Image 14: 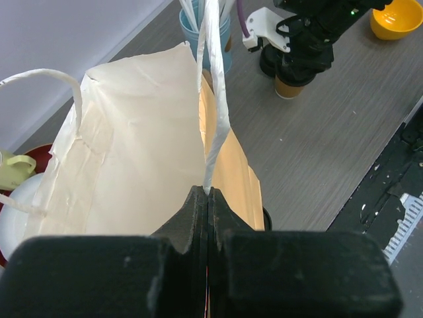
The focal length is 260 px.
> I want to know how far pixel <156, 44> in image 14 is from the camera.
72.8 cm
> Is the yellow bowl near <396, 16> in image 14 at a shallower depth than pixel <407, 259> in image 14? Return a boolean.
false
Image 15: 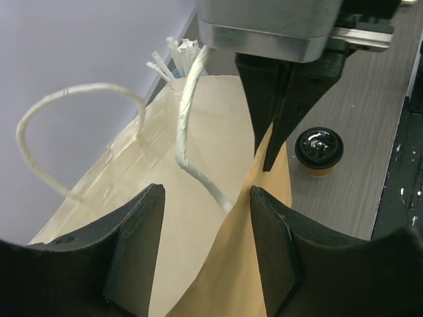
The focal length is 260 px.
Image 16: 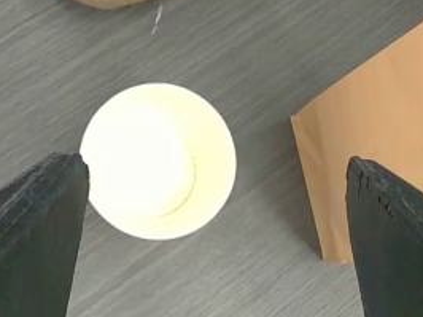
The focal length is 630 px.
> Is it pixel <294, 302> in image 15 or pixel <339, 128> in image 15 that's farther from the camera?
pixel <339, 128> in image 15
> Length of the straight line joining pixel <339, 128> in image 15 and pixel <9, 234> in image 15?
84.0 cm
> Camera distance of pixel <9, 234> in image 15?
63.4 cm
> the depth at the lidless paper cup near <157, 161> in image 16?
37.0 cm
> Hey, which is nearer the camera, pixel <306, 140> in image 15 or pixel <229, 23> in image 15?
pixel <229, 23> in image 15
